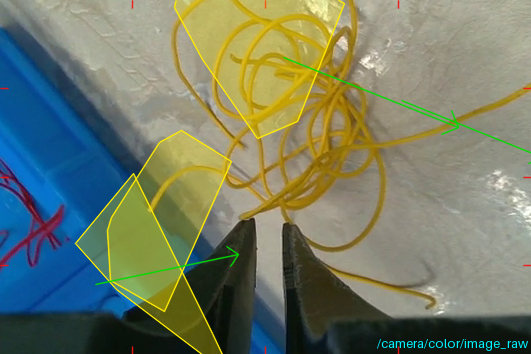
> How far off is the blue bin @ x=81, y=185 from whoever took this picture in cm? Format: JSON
{"result_cm": 18.4}
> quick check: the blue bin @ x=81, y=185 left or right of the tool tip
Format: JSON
{"result": "left"}
